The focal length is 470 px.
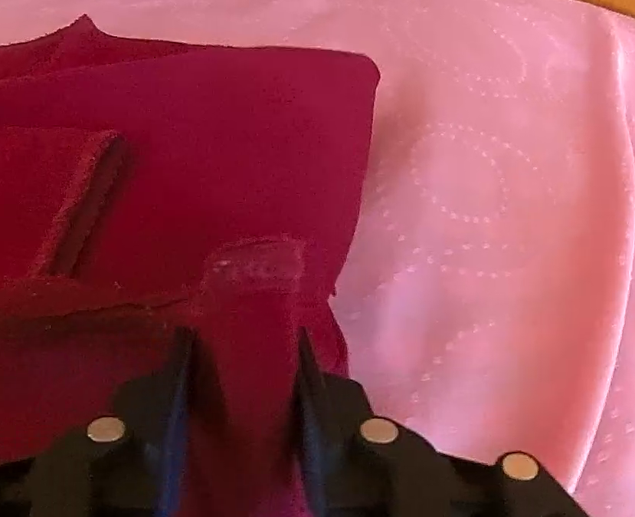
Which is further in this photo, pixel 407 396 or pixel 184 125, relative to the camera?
pixel 184 125

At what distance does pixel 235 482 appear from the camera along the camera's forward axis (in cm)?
10.5

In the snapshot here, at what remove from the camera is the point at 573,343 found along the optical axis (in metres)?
0.17

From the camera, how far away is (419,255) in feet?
0.62

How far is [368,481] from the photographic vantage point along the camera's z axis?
0.08 m

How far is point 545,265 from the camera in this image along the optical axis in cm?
19.8

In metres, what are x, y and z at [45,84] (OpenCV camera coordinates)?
(-0.131, -0.085, 0.195)

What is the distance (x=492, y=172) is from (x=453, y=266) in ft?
0.23

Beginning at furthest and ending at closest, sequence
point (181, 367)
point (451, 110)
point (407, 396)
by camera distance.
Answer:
point (451, 110) > point (407, 396) > point (181, 367)

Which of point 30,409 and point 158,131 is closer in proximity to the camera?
point 30,409

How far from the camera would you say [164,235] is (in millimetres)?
165

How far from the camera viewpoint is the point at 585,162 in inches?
9.77

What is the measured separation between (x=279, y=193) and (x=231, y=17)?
19.2cm

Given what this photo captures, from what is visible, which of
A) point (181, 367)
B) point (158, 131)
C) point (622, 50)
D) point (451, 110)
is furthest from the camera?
point (622, 50)

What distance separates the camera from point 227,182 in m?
0.18

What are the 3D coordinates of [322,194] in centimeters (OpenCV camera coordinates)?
(0.2, -2.5, 18.5)

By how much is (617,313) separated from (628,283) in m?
0.02

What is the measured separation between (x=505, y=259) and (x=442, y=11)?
9.62 inches

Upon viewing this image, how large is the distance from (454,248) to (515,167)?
7.5 centimetres

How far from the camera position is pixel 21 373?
0.12 metres

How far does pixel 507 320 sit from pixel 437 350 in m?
0.04

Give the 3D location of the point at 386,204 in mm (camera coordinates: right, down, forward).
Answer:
(30, -23, 203)

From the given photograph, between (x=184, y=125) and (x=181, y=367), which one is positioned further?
(x=184, y=125)
